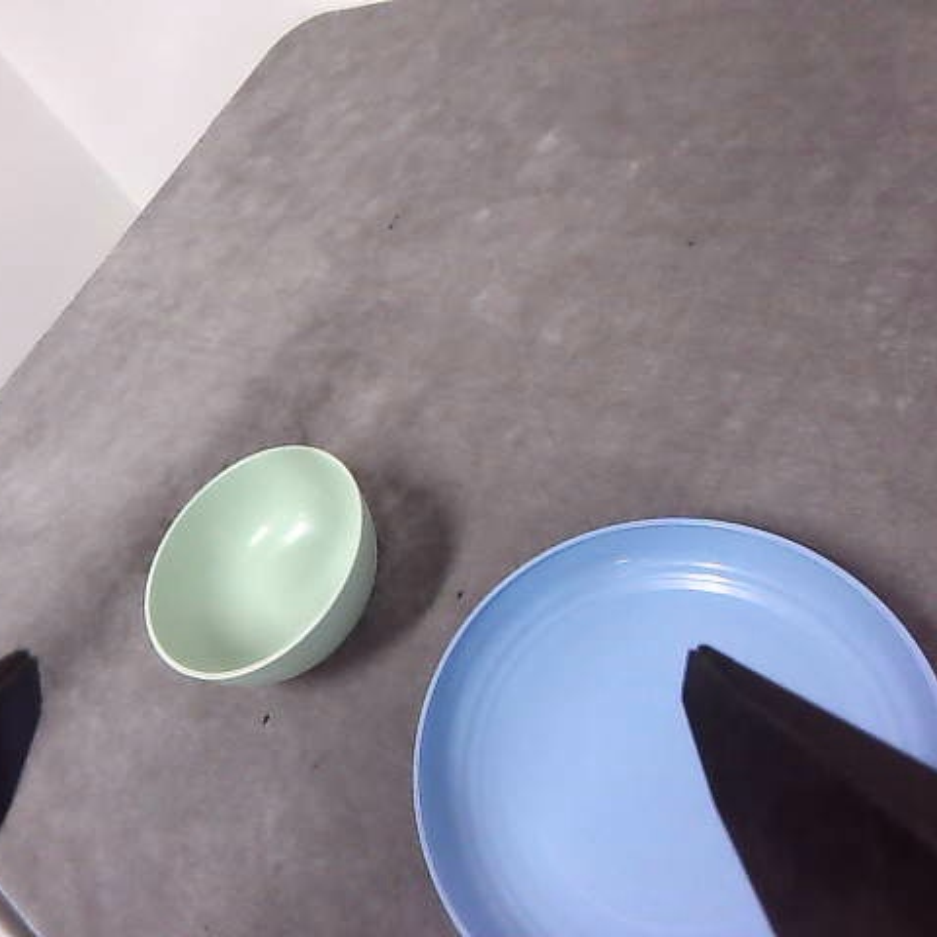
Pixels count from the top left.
Please check if the green bowl at (260, 576)'s width goes beyond 6.9 centimeters. (Y/N) Y.
Please determine how far apart the green bowl at (260, 576) and the blue plate at (569, 820) are. Report lengths in cm. 23.0 centimeters.
Is the blue plate at (569, 820) nearer the camera than the green bowl at (260, 576), or is it the reverse? The blue plate.
